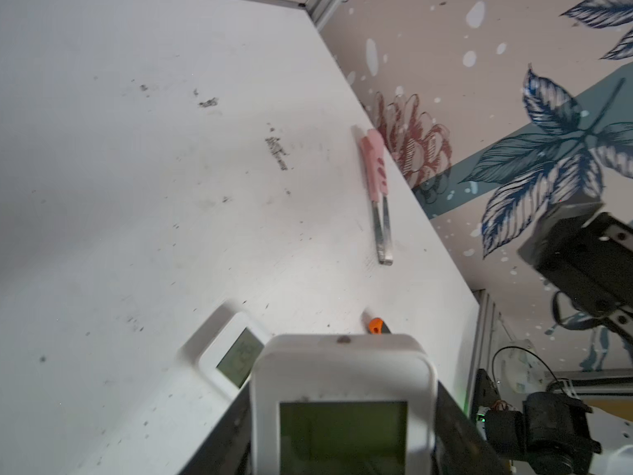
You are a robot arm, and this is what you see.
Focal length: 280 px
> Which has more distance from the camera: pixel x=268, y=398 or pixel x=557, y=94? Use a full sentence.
Between pixel x=557, y=94 and pixel x=268, y=398, the one lying at greater depth is pixel x=557, y=94.
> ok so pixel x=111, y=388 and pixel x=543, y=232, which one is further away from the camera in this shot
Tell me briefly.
For pixel x=111, y=388 versus pixel x=543, y=232, the deeper object is pixel x=111, y=388.
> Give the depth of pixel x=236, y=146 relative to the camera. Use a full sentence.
Seen from the camera, pixel x=236, y=146 lies at a depth of 33.5 centimetres.
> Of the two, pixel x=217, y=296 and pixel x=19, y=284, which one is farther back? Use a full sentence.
In terms of distance to the camera, between pixel x=217, y=296 and pixel x=19, y=284 the larger belongs to pixel x=217, y=296.
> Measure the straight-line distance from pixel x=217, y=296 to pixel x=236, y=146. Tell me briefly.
The distance separating pixel x=217, y=296 and pixel x=236, y=146 is roughly 16.5 centimetres.
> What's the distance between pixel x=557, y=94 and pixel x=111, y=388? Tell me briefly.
From pixel x=557, y=94 to pixel x=111, y=388 it is 67.4 centimetres.
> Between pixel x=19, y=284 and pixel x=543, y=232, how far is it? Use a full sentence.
A string stretched from pixel x=543, y=232 to pixel x=19, y=284 would measure 34.4 centimetres.
